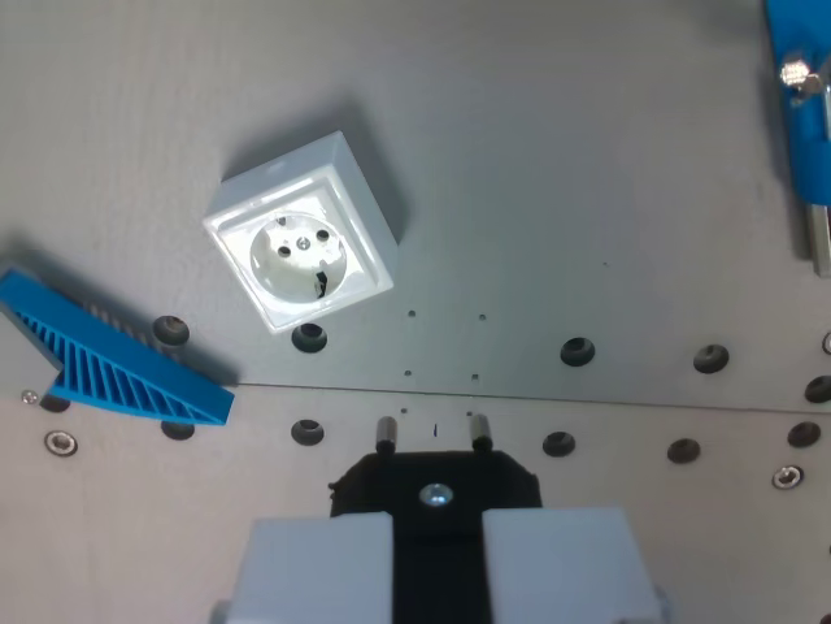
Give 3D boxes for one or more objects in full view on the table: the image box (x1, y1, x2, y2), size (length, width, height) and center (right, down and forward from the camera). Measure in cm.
white power socket: [204, 133, 397, 333], [6.2, 6.0, 5.2], [-4.7, -3.8, 35.3] cm

